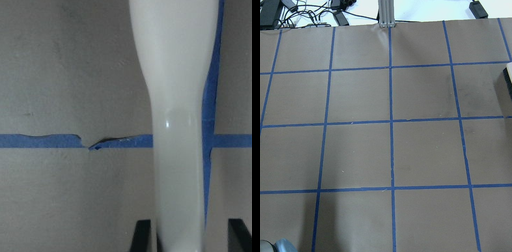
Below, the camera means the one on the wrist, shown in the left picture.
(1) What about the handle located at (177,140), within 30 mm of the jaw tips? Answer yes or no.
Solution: no
